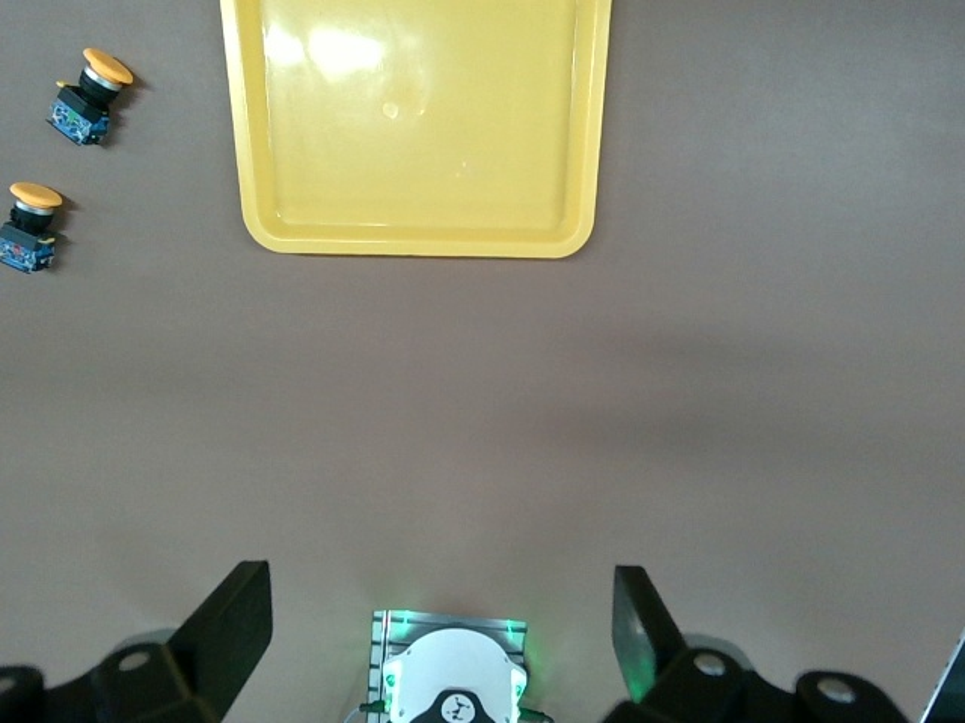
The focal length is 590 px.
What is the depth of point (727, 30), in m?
0.53
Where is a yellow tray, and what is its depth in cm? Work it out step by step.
Pixel: (407, 127)
Edges: (234, 128), (599, 128)
Size in pixels = 599 − 234 = 365 px
Real size ≈ 33.1 cm
Distance = focal length × real size / size in pixels = 590 × 33.1 / 365 = 53.5 cm
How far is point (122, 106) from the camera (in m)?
0.54
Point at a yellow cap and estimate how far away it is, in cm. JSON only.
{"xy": [106, 64], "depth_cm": 50.4}
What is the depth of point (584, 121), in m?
0.53
